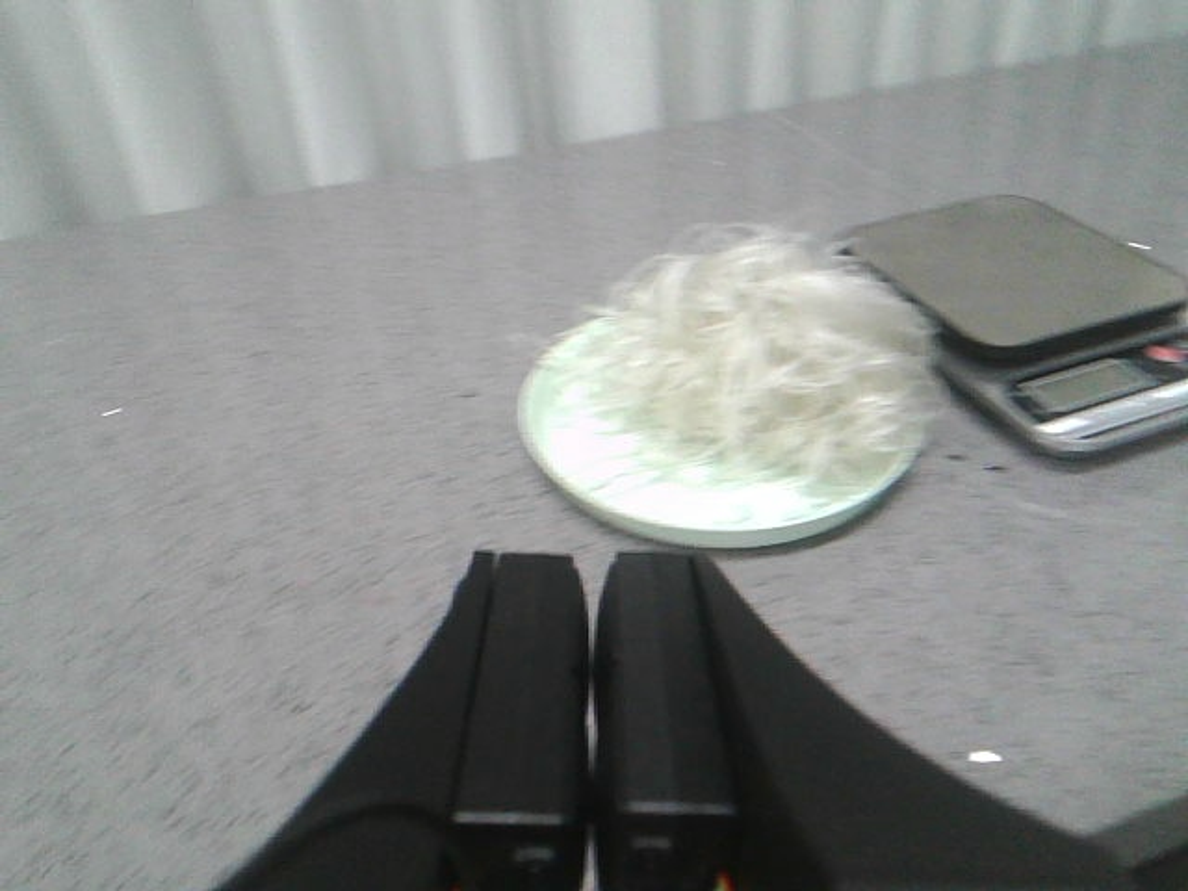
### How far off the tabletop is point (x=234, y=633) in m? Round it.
0.00

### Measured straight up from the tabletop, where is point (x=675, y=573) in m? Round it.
0.19

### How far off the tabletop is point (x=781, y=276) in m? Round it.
0.09

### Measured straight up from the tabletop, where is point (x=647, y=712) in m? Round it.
0.20

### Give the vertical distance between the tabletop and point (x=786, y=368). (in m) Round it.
0.06

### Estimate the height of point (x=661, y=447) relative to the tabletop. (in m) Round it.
0.02

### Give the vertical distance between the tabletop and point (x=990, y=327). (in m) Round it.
0.04

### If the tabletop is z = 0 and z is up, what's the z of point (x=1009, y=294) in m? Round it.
0.04

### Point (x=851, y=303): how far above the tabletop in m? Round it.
0.08

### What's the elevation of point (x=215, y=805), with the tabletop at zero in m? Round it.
0.00

